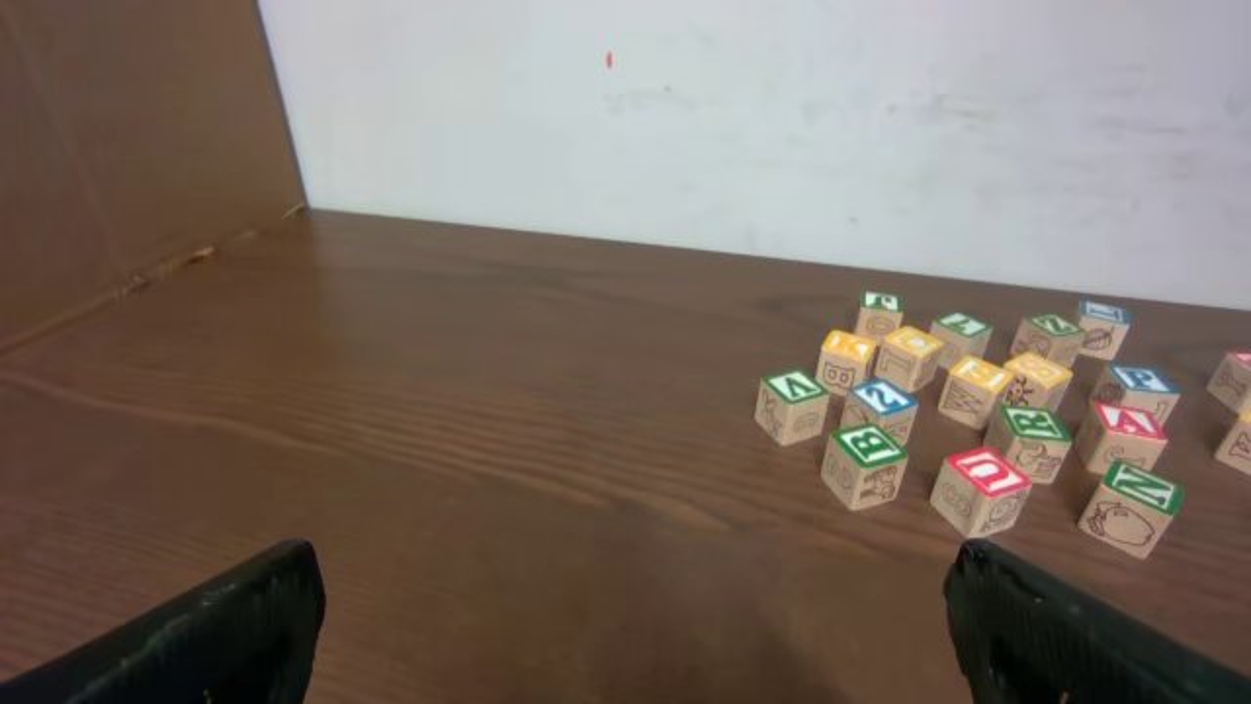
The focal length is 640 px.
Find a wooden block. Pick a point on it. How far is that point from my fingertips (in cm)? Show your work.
Where the fingertips would meet: at (624, 577), depth ≈ 9.5 cm
Wooden block: at (792, 401), depth ≈ 35.9 cm
Ahead = object depth - fingertip depth = 35.9 - 9.5 = 26.4 cm
Right of the fingertips ≈ 9.2 cm
Down from the fingertips ≈ -0.6 cm
Distance = √(ahead² + right² + down²) = √(26.4² + 9.2² + (-0.6)²) = 28.0 cm
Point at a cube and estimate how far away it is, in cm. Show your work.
Position in the image: (866, 458)
Opposite edges: (849, 506), (876, 427)
Size in pixels = √((876 - 849)² + (506 - 427)²) = 83 px
Actual size ≈ 4.4 cm
Distance from the camera = focal length · actual size / size in pixels = 640 · 4.4 / 83 = 33.9 cm
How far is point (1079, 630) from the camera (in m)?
0.068
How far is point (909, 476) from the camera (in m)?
0.352
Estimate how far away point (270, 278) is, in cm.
55.0
